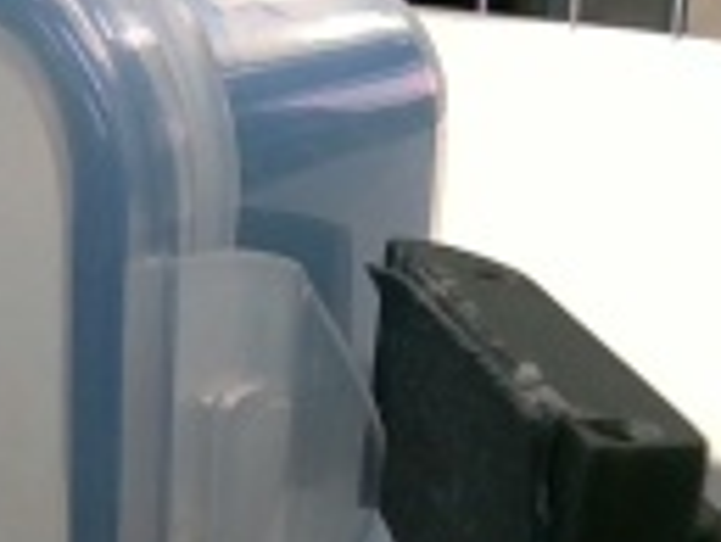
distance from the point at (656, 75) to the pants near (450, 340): can't see any pants
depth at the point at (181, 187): 8.9cm
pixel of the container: (2, 326)
